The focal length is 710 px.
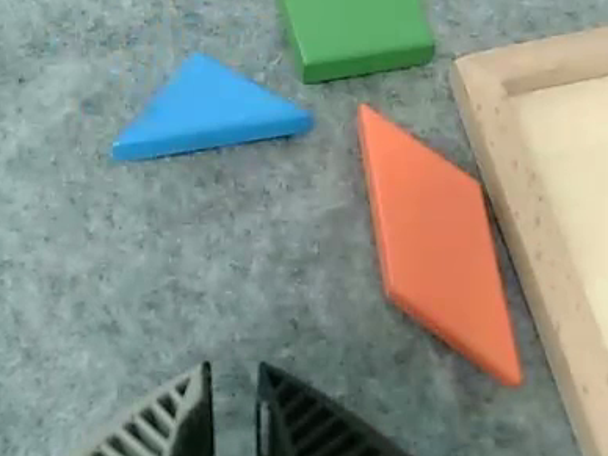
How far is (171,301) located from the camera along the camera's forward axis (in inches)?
6.02

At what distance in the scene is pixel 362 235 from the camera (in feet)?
0.527

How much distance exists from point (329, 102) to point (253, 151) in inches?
0.89

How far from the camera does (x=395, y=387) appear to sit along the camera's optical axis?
148mm

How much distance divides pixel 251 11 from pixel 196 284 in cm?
7.2

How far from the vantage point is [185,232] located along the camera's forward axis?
0.521 feet

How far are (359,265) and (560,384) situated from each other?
4.8 cm

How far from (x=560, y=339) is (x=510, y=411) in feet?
0.059

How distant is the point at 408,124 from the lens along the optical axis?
172mm

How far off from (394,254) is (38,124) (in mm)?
89

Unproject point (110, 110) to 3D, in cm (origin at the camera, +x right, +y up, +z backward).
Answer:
(-4.6, 2.8, -17.0)

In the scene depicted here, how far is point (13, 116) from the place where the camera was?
168 mm

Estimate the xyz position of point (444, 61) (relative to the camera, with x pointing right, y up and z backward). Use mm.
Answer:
(35, 41, -183)

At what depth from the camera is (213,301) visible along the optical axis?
15.3cm

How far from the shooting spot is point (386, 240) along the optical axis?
0.494 ft

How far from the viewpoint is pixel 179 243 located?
158 millimetres

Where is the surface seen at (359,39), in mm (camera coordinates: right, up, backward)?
(13, 46, -177)
